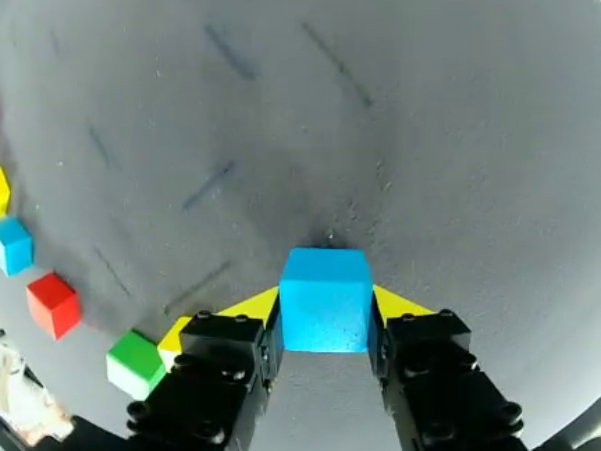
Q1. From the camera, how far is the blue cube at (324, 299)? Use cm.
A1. 9.3 cm

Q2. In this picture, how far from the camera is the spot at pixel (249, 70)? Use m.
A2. 0.108 m

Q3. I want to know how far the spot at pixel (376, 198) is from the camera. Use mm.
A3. 117 mm

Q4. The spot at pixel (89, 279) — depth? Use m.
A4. 0.154 m

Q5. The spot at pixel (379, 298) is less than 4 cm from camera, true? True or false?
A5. False

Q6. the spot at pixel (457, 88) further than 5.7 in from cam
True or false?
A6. False

